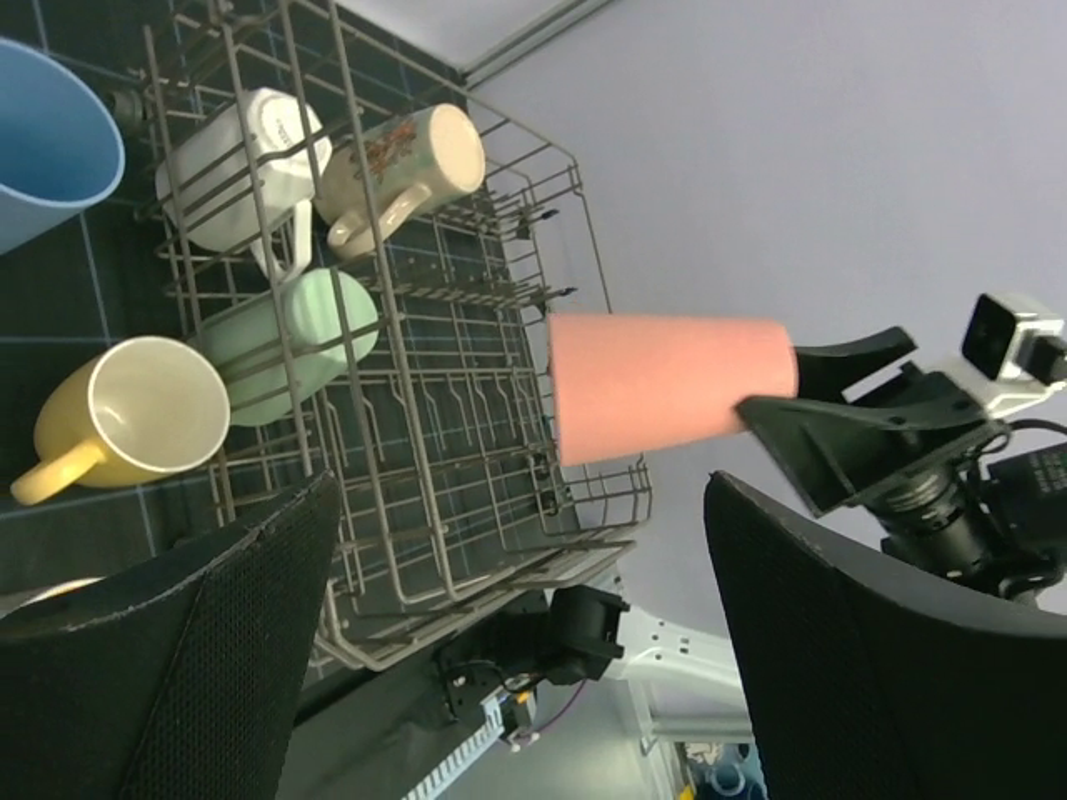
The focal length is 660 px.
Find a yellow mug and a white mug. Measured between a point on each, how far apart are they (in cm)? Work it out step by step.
Yellow mug: pixel (142, 415), depth ≈ 42.1 cm
White mug: pixel (272, 112), depth ≈ 41.4 cm
Gap across the image ≈ 21.2 cm
Depth gap = 42.1 - 41.4 = 0.7 cm
Straight-line distance = √(gap across the image² + depth gap²) = √(21.2² + 0.7²) = 21.2 cm
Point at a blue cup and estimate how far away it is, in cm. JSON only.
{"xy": [60, 142], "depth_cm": 36.7}
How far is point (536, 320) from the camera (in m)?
0.909
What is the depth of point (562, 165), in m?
0.953
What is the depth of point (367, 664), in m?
0.377
